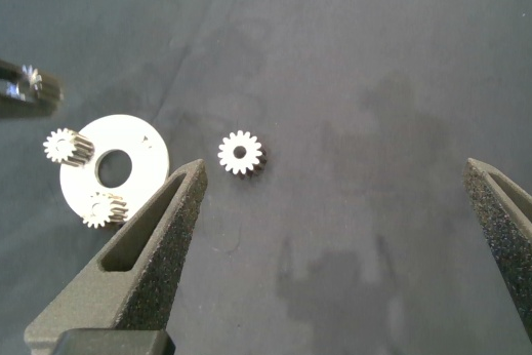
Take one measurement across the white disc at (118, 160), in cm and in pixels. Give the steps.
Physical size ≈ 13.9 cm
Opposite edges: (72, 209), (151, 126)
Apparent size = √((151 − 72)² + (209 − 126)²) = 115 px
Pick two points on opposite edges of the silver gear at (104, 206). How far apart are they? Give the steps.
Physical size ≈ 3.6 cm
Opposite edges: (103, 225), (106, 194)
Apparent size = √((106 − 103)² + (225 − 194)²) = 31 px
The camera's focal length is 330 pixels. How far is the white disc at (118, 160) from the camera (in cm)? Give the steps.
Distance from the camera = focal length × physical size / apparent size = 330 × 13.9 / 115 = 39.9 cm
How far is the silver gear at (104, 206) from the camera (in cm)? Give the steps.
Distance from the camera = focal length × physical size / apparent size = 330 × 3.6 / 31 = 38.3 cm
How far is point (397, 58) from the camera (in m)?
0.409
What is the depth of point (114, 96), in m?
0.434
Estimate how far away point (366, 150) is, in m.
0.393
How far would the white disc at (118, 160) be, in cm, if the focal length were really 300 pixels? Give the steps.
Distance from the camera = focal length × physical size / apparent size = 300 × 13.9 / 115 = 36.3 cm
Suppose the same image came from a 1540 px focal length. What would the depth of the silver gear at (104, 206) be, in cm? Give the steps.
Distance from the camera = focal length × physical size / apparent size = 1540 × 3.6 / 31 = 178.8 cm
